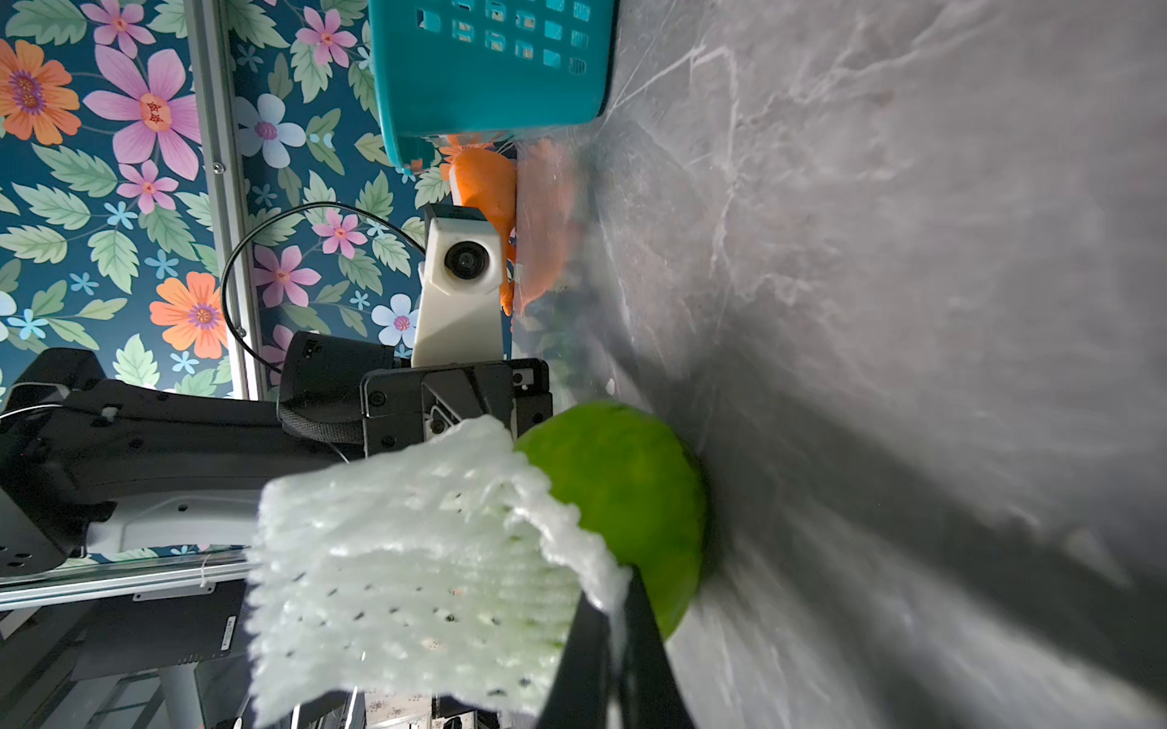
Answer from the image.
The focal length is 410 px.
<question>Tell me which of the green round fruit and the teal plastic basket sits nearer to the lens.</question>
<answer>the green round fruit</answer>
